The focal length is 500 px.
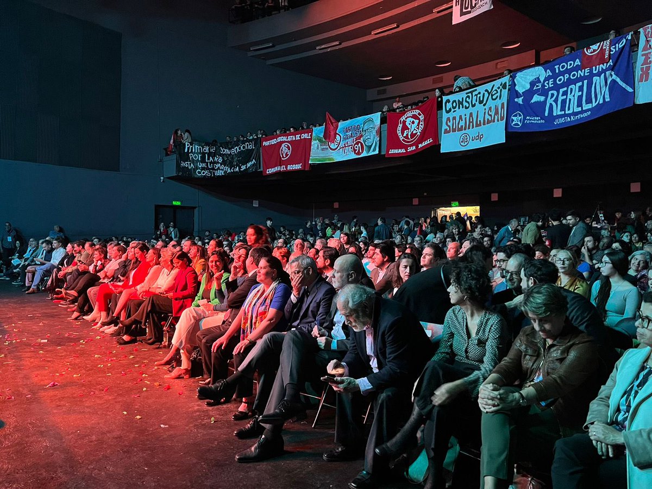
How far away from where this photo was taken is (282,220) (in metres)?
23.7

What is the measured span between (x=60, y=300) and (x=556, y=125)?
34.0ft

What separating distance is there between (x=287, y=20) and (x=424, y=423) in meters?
19.1

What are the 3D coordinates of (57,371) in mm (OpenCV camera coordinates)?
(-2806, 1333, 5270)

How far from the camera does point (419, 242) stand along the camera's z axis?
11.2 metres

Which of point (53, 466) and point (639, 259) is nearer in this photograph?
point (53, 466)

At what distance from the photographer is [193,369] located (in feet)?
17.0

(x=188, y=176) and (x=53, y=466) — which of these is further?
(x=188, y=176)

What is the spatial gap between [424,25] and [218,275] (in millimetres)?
13874

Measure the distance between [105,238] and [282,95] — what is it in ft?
33.6

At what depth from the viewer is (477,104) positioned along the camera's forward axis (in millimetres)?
10016

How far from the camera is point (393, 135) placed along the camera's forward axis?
12.1 meters

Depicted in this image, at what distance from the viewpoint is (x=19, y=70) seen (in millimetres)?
16938

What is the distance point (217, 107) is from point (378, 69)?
715 cm

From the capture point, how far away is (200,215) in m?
21.2

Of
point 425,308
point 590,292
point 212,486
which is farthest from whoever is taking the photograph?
point 590,292

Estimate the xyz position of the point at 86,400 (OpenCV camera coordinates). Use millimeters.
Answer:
(-2094, 1359, 4395)

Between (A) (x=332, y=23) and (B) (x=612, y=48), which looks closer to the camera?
(B) (x=612, y=48)

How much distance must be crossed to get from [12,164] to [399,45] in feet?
46.5

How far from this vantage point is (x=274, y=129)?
23453mm

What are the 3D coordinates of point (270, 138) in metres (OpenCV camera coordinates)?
(-1.77, -3.36, 16.03)

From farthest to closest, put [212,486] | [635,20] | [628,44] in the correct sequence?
[635,20]
[628,44]
[212,486]

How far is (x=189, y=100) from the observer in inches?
828
